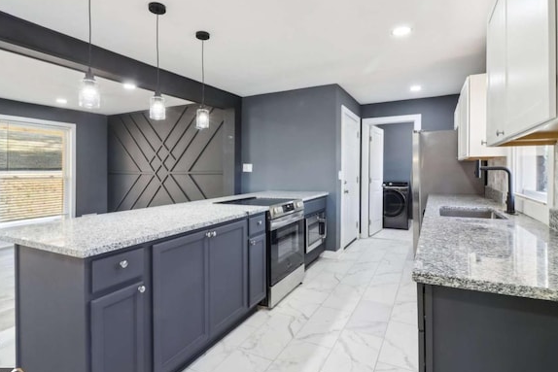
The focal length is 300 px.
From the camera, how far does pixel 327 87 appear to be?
156 inches

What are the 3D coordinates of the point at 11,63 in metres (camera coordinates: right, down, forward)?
(-2.89, -1.32, 3.19)

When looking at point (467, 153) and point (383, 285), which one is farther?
point (383, 285)

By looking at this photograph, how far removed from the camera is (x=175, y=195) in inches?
218

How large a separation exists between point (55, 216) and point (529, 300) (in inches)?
265

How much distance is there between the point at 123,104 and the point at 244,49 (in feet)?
10.9

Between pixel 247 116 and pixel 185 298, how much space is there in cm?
328

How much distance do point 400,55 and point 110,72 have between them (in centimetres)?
283

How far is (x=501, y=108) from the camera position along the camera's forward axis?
4.72ft

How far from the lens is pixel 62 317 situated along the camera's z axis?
136 centimetres

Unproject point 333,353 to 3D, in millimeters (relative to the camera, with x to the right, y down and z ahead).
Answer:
(368, 1120, 2033)

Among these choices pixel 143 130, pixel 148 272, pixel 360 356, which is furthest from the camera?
pixel 143 130

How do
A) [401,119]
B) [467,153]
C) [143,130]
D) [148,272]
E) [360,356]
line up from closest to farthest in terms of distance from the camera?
[148,272] < [360,356] < [467,153] < [401,119] < [143,130]

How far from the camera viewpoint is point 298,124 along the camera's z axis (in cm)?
417

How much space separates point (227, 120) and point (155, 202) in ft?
8.10

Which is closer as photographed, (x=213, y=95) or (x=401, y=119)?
(x=213, y=95)

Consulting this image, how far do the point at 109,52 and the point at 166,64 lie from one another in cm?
56

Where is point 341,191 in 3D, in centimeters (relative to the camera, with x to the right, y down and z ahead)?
(86, 8, 413)

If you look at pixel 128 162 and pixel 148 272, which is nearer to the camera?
pixel 148 272

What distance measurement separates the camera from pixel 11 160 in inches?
191

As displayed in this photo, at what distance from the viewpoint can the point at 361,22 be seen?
2329 millimetres

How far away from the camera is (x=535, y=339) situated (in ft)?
2.94

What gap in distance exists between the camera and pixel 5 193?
4809 mm
